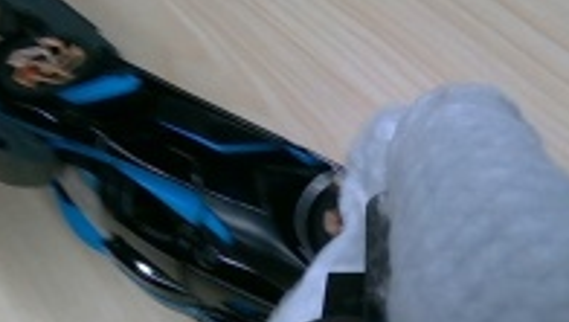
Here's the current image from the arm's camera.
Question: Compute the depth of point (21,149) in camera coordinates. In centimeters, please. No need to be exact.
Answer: 16 cm or so.

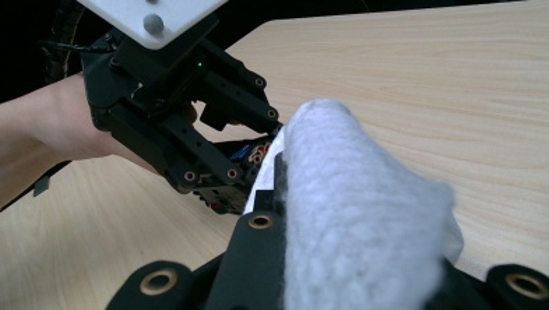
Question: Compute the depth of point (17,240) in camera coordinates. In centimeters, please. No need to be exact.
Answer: 37 cm or so.

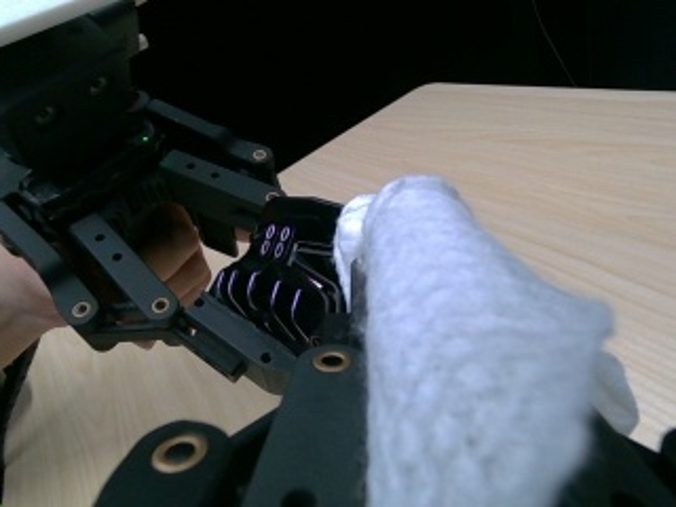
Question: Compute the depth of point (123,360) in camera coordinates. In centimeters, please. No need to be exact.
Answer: 38 cm or so.

